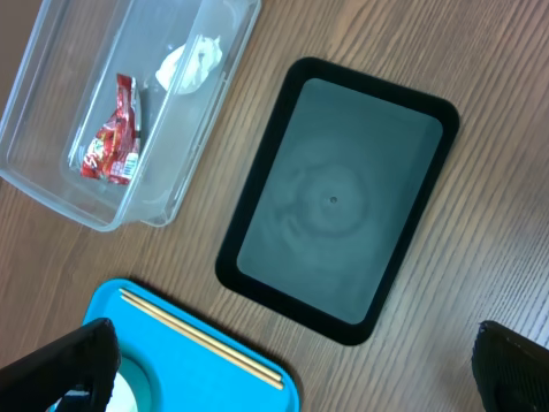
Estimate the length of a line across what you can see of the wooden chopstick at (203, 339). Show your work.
Actual span ≈ 23.8 cm
Edges: (122, 294), (282, 383)
Apparent span = √((282 - 122)² + (383 - 294)²) = 183 px
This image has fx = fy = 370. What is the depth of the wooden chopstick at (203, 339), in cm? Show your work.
Depth = focal length × actual span / apparent span = 370 × 23.8 / 183 = 48.1 cm
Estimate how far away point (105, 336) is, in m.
0.090
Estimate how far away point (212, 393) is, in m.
0.467
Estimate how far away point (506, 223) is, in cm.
38.9
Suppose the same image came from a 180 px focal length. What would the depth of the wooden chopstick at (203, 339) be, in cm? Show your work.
Depth = focal length × actual span / apparent span = 180 × 23.8 / 183 = 23.4 cm
